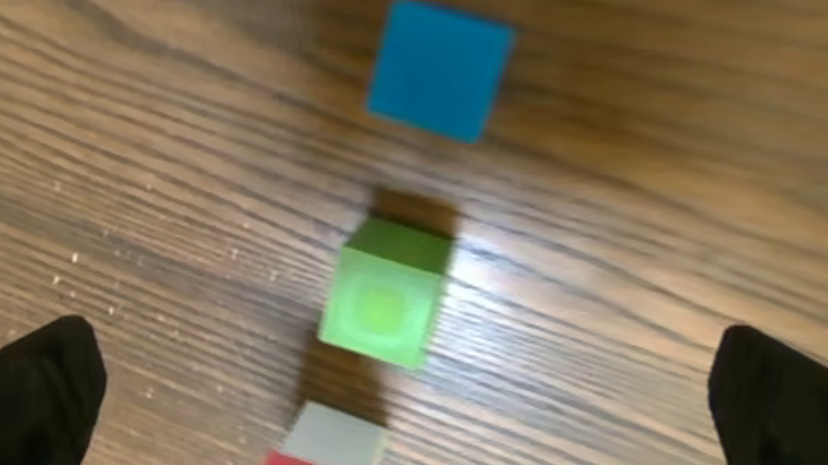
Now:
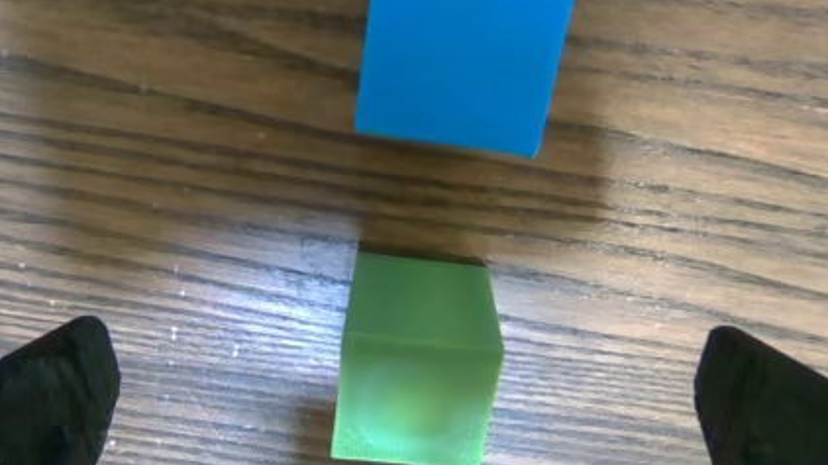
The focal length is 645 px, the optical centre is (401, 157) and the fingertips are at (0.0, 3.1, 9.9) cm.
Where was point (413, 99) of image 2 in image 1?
[401, 99]
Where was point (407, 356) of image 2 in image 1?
[380, 268]
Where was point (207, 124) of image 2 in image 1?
[285, 110]
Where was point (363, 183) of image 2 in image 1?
[378, 166]
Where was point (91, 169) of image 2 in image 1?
[207, 129]
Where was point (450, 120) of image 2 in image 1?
[422, 115]
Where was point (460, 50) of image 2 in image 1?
[432, 72]
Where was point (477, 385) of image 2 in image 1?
[423, 301]
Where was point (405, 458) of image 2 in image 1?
[370, 350]
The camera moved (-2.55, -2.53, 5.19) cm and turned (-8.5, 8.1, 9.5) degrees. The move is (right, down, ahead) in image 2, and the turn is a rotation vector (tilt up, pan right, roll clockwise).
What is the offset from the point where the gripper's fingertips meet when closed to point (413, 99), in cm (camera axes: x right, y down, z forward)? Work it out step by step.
In image 1: (401, 99)
Lens distortion: small
With the camera's turn undone = (401, 99) rotated by (8.5, -8.1, -9.5) degrees = (290, 8)
Parallax in x = 290 - 413 = -123 px
Pixels from centre = 290 - 401 = -111 px
Depth = (focal length * move right - pixels from centre * move ahead) / parallax = (645 * (-2.55) - (-111) * 5.19) / (-123) = (-1644.75 - (-576.09)) / (-123) = -1068.66 / (-123) = 8.7 cm
Right of the camera = (x - centre x) * depth / focal length = (413 - 401) * 8.7 / 645 = 0.2 cm
Down from the camera = (y - centre y) * depth / focal length = (99 - 157) * 8.7 / 645 = -0.8 cm
Offset = (right, down, depth) - fingertips = (0.2, -0.8, 8.7) - (0.0, 3.1, 9.9) = (0.2, -3.9, -1.2) cm
Between the fingers? no
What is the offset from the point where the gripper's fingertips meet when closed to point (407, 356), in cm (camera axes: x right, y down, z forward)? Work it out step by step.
In image 1: (380, 268)
Lens distortion: small
With the camera's turn undone = (380, 268) rotated by (8.5, -8.1, -9.5) degrees = (300, 182)
Parallax in y = 182 - 356 = -174 px
Pixels from centre = 182 - 157 = 25 px
Depth = (focal length * move down - pixels from centre * move ahead) / parallax = (645 * (-2.53) - 25 * 5.19) / (-174) = (-1631.85 - 129.75) / (-174) = -1761.6 / (-174) = 10.1 cm
Right of the camera = (x - centre x) * depth / focal length = (407 - 401) * 10.1 / 645 = 0.1 cm
Down from the camera = (y - centre y) * depth / focal length = (356 - 157) * 10.1 / 645 = 3.1 cm
Offset = (right, down, depth) - fingertips = (0.1, 3.1, 10.1) - (0.0, 3.1, 9.9) = (0.1, 0.0, 0.2) cm
Between the fingers? yes
